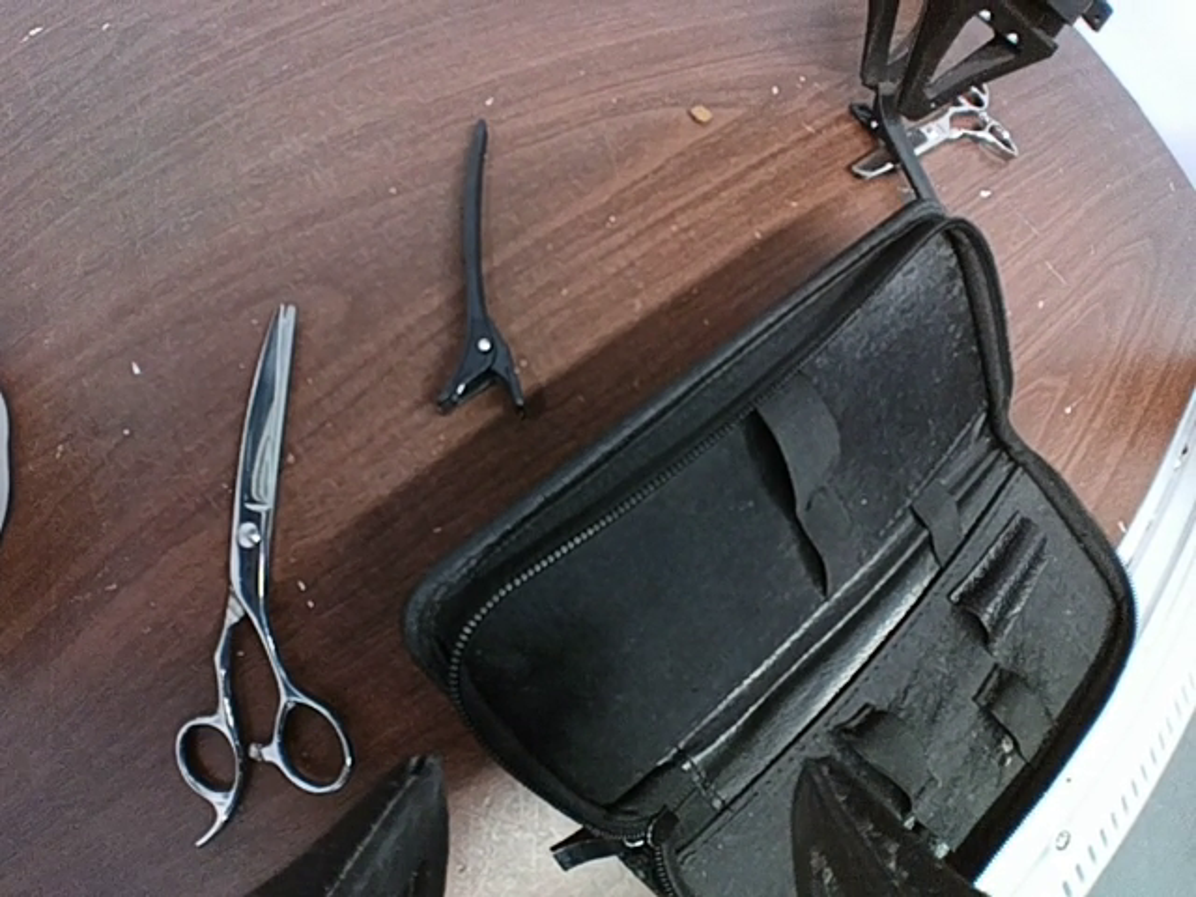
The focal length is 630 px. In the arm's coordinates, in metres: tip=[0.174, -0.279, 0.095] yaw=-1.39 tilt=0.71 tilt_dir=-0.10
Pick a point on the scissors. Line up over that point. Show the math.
Scissors: at (258, 466)
Where the gripper would land: (567, 735)
Error right in the image ≈ -0.091 m
Error up in the image ≈ 0.069 m
Image right, in the arm's axes = (cos(yaw), sin(yaw)) = (cos(-1.39), sin(-1.39)) = (0.180, -0.984)
Image up, in the arm's axes = (-sin(yaw), cos(yaw)) = (0.984, 0.180)
Move = error right * image right + error up * image up = -0.091 * (0.180, -0.984) + 0.069 * (0.984, 0.180) = (0.052, 0.102) m
Goal = tip + move = (0.174, -0.279) + (0.052, 0.102) = (0.226, -0.177) m
Distance to move = sqrt(0.052^2 + 0.102^2) = 0.114 m
Already lined up (within 0.02 m)? 0.114 >= 0.02, so no
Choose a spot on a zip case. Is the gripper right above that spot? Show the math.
Zip case: at (795, 640)
Where the gripper would land: (567, 735)
Error right in the image ≈ 0.072 m
Error up in the image ≈ 0.022 m
Image right, in the arm's axes = (cos(yaw), sin(yaw)) = (cos(-1.39), sin(-1.39)) = (0.180, -0.984)
Image up, in the arm's axes = (-sin(yaw), cos(yaw)) = (0.984, 0.180)
Move = error right * image right + error up * image up = 0.072 * (0.180, -0.984) + 0.022 * (0.984, 0.180) = (0.035, -0.067) m
Goal = tip + move = (0.174, -0.279) + (0.035, -0.067) = (0.209, -0.346) m
Distance to move = sqrt(0.035^2 + (-0.067)^2) = 0.076 m
Lined up (within 0.02 m)? 0.076 >= 0.02, so no
